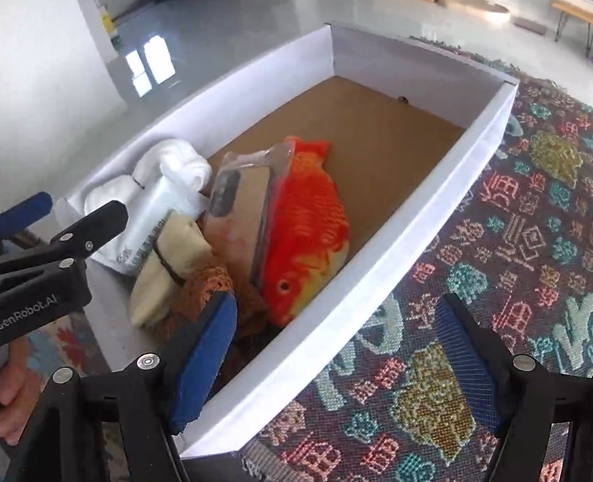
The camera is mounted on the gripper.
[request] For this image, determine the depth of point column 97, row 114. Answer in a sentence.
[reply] The range from the camera to point column 97, row 114 is 1.501 m.
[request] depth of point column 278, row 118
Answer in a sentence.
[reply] The camera sees point column 278, row 118 at a depth of 0.470 m.
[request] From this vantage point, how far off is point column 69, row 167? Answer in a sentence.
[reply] Point column 69, row 167 lies at roughly 1.524 m from the camera.
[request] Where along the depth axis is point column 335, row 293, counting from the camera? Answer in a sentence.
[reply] Looking through the camera, point column 335, row 293 is about 0.197 m away.
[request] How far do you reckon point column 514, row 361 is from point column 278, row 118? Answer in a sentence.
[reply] As the crow flies, point column 514, row 361 to point column 278, row 118 is 0.467 m.
